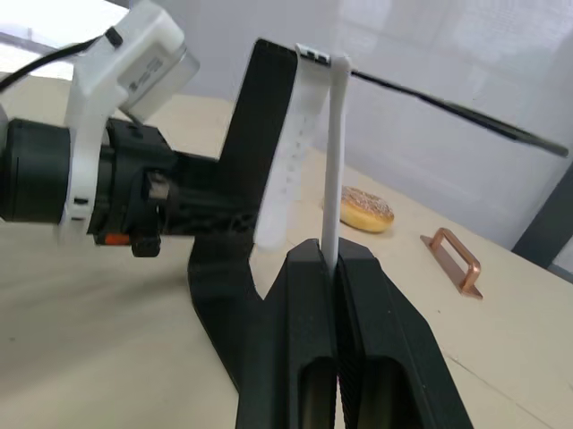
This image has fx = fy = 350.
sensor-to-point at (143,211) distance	17.0 cm
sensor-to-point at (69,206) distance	15.2 cm
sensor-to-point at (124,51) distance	13.8 cm
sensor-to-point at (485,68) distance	70.3 cm
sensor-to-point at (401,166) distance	86.0 cm
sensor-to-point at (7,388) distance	15.5 cm
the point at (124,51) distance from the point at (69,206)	7.0 cm
